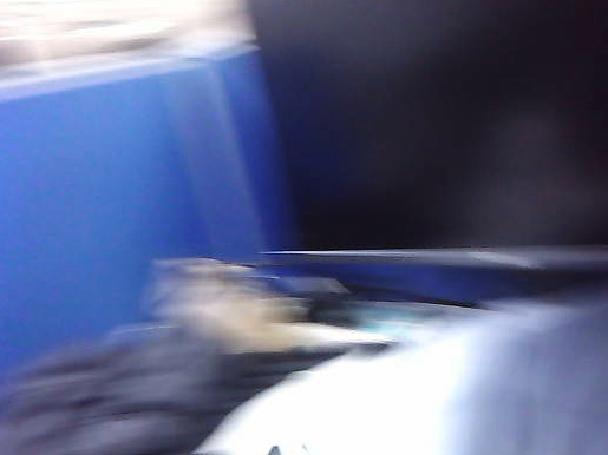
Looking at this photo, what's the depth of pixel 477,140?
51.6 cm
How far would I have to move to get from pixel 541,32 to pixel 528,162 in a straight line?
11.3 cm
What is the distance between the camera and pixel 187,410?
52.0 cm
